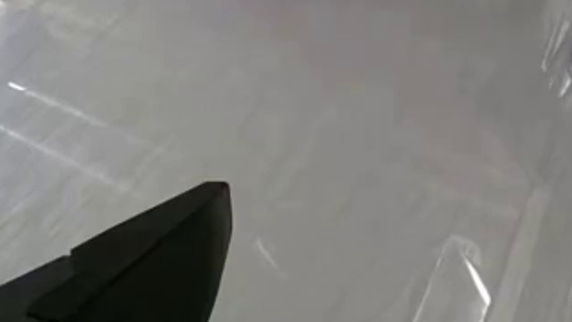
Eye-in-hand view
I'd like to know the distance between the surface at x=563, y=83 and the surface at x=8, y=173. Reply in plain English.
Roughly 13.7 inches.
What is the distance between the surface at x=202, y=139 and the surface at x=191, y=227, measured point to point? Reply in plain English.
roughly 10.9 inches
What's the depth of the surface at x=8, y=173 in this frame? Reply in plain English.
It's about 14.4 inches away.
Checking: how far is the surface at x=563, y=83 from my camera right now? Reply in plain English.
Approximately 14.1 inches.
The surface at x=562, y=319 and the surface at x=191, y=227: which of them is farther from the lens? Reply in plain English.
The farther one is the surface at x=562, y=319.
Work out how far the surface at x=562, y=319 is from the surface at x=177, y=321. Reply in plain English.
Straight line: 9.9 inches.
